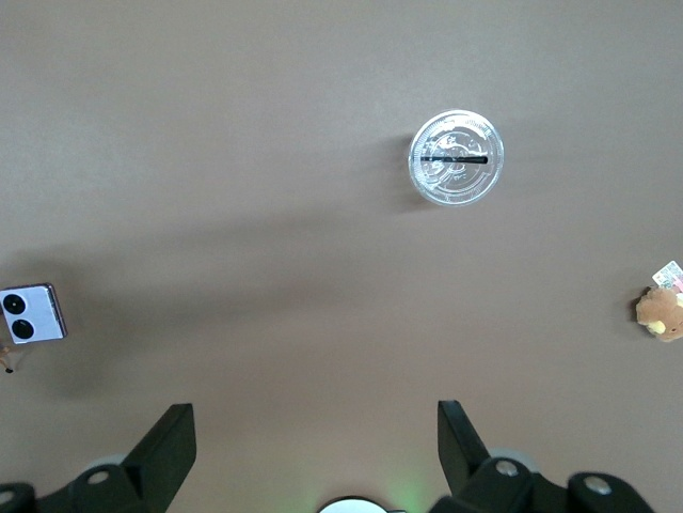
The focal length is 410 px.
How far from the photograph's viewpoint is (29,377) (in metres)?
0.65

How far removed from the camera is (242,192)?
0.57 meters

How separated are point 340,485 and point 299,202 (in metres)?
0.48

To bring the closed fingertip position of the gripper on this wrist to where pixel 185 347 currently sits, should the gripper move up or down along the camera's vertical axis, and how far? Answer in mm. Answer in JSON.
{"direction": "down", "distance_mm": 78}

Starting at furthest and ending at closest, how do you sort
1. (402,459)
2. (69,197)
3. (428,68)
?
(402,459) → (69,197) → (428,68)

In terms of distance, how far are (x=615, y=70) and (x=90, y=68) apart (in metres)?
0.68

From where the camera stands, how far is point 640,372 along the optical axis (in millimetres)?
629

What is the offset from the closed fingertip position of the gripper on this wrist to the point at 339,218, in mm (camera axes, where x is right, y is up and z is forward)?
(5, 115, 417)

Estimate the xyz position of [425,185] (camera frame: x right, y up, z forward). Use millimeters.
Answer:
(88, 79, 449)

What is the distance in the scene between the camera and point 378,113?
0.55 m

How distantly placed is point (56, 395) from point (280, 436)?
367mm

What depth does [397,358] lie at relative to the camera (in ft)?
2.07

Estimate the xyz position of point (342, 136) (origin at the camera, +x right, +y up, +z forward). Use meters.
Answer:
(-0.003, 0.163, 0.553)

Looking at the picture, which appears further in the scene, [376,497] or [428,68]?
[376,497]

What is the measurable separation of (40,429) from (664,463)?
102.2cm

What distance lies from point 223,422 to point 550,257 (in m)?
0.56

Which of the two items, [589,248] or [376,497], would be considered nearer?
[589,248]

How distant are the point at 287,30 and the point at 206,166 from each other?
20.6 cm

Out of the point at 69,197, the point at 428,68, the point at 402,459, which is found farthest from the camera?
the point at 402,459

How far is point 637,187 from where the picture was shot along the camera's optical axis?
562 mm

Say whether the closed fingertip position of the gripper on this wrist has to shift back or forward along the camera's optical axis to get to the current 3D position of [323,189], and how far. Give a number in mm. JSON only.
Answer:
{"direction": "forward", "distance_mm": 407}

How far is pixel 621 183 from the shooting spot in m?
0.56

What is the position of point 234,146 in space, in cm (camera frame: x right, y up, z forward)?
(-14.9, 15.1, 56.0)

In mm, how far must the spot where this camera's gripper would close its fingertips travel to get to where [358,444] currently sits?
561

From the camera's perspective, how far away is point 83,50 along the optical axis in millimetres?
534

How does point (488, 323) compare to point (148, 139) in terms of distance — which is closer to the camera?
point (148, 139)

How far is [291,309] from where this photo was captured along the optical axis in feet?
2.02
